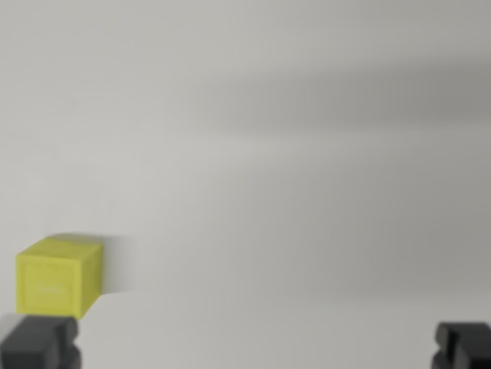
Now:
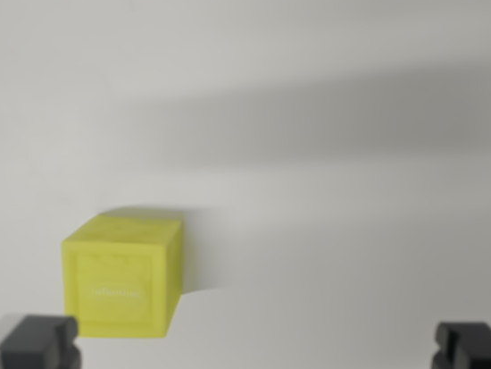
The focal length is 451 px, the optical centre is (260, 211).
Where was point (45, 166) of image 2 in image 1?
[10, 204]
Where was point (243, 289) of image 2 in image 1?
[144, 293]
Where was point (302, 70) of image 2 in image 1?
[183, 149]
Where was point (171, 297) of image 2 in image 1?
[89, 295]
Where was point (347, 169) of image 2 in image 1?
[214, 214]
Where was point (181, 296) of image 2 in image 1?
[100, 296]
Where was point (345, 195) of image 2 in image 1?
[213, 231]
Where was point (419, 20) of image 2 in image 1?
[258, 123]
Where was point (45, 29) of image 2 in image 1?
[16, 116]
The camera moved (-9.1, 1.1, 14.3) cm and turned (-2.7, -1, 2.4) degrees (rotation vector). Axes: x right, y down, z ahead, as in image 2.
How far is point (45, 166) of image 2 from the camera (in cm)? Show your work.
Match in image 1: (10, 204)
Lens distortion: small
Without the rotation = (10, 204) rotated by (2.7, 1, -2.4) degrees = (19, 193)
Parallax in y = 193 − 166 = 27 px
Pixels from centre = 193 − 211 = -18 px
Depth = (focal length × move down − pixels from centre × move ahead) / parallax = (451 × 1.1 − (-18) × 14.3) / 27 = (496.1 − (-257.4)) / 27 = 753.5 / 27 = 27.9 cm
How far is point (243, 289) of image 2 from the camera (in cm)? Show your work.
Match in image 1: (144, 293)
Lens distortion: small
Without the rotation = (144, 293) rotated by (2.7, 1, -2.4) degrees = (156, 275)
Parallax in x = 156 − 243 = -87 px
Pixels from centre = 156 − 260 = -104 px
Depth = (focal length × move right − pixels from centre × move ahead) / parallax = (451 × (-9.1) − (-104) × 14.3) / (-87) = (-4104.1 − (-1487.2)) / (-87) = -2616.9 / (-87) = 30.1 cm
